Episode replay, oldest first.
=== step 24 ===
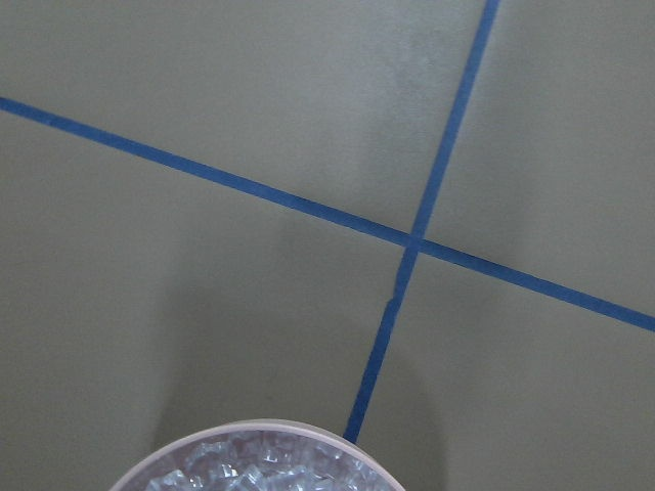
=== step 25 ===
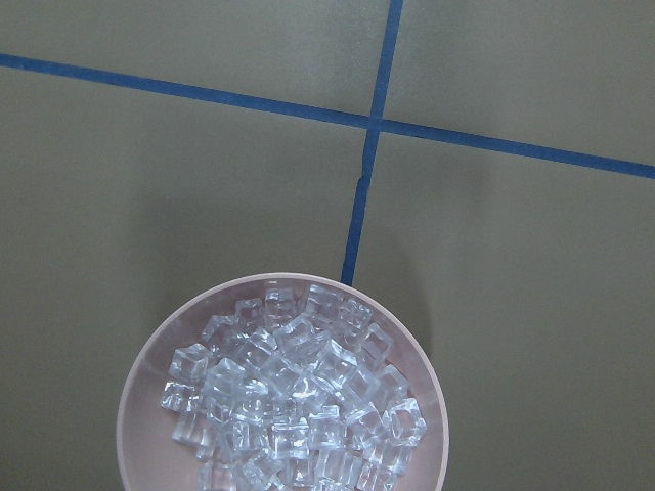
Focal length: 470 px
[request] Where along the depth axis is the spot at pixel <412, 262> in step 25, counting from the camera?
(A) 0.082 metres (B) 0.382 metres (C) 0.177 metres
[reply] B
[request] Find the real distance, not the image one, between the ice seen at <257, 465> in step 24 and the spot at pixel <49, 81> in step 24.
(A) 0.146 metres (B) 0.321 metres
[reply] B
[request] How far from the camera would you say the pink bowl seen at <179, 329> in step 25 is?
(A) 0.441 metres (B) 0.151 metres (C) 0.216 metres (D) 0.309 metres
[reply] D
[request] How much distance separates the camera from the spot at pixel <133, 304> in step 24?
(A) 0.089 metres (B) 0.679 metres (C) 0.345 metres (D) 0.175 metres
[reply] C
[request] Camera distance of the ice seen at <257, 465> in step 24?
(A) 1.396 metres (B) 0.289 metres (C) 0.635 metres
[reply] B
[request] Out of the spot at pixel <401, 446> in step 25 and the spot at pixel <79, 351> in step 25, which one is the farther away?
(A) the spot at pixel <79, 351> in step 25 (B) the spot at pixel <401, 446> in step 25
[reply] A
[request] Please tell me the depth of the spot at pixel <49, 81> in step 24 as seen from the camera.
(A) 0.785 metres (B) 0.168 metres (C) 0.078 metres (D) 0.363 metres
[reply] D
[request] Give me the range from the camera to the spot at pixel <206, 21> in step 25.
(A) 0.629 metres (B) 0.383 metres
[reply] B
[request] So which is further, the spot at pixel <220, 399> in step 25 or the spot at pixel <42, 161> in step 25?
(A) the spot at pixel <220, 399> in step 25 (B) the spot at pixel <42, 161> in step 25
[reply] B
